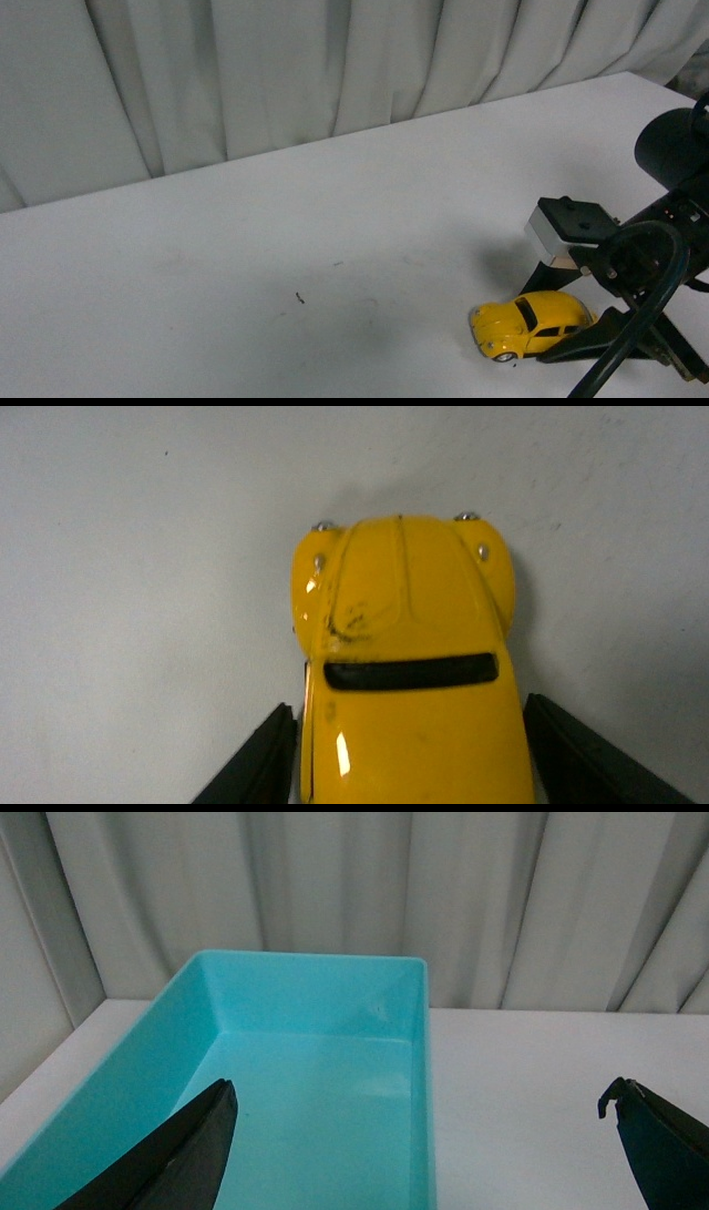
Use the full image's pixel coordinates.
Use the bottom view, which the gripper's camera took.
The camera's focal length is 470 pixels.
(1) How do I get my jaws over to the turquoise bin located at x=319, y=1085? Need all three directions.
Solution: Left 0.064 meters, down 0.248 meters, forward 0.274 meters.
